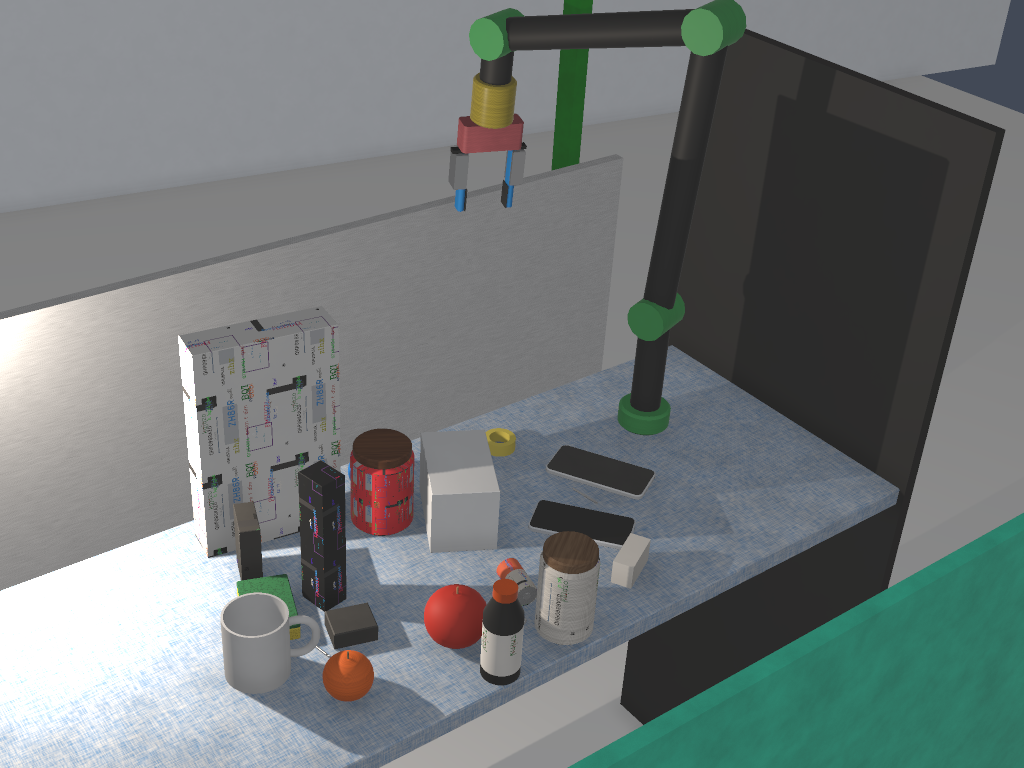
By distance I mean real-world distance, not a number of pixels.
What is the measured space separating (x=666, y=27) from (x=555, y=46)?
0.610ft

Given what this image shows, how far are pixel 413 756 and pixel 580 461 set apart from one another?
3.098ft

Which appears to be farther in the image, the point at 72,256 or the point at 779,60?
the point at 72,256

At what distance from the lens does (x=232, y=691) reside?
1.644m

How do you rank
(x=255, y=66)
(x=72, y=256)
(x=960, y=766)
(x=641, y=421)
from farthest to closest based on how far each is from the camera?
(x=255, y=66), (x=72, y=256), (x=641, y=421), (x=960, y=766)

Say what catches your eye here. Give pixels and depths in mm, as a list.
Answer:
- phone (581, 521): 1949 mm

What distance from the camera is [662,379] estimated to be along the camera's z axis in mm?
2133

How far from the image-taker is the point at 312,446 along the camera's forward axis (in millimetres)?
1844

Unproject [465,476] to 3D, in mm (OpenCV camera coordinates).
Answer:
(-63, 126, 1871)

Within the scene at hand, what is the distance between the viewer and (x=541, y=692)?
2891mm

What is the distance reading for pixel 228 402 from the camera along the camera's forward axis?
5.716ft

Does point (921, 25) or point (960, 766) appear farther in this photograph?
point (921, 25)

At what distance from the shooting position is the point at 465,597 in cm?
169.9

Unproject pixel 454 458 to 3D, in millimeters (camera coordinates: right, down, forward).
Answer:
(-80, 103, 1906)

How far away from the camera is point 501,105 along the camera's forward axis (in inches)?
81.16

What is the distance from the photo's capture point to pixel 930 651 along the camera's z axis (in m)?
1.544

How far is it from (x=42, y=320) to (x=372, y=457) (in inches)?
18.94

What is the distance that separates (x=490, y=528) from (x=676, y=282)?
47.0cm
